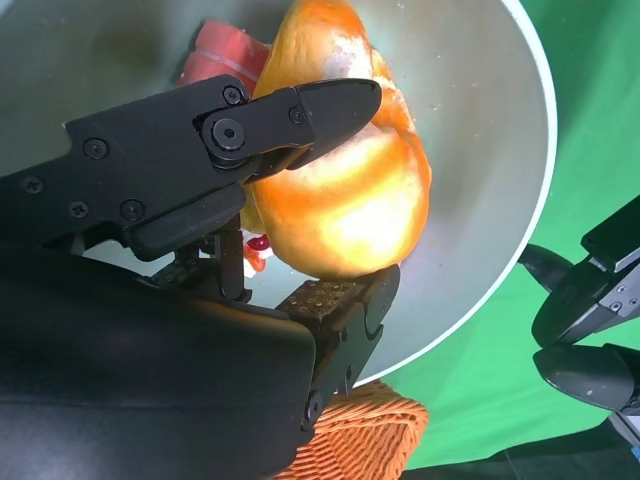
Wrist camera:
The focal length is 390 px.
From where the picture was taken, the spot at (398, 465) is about 0.303 metres away.
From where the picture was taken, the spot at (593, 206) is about 0.295 metres away.
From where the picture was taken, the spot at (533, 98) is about 0.137 metres away.
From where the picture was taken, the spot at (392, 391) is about 0.267 metres away.
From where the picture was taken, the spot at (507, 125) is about 0.158 metres away.
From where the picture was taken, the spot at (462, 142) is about 0.188 metres away.
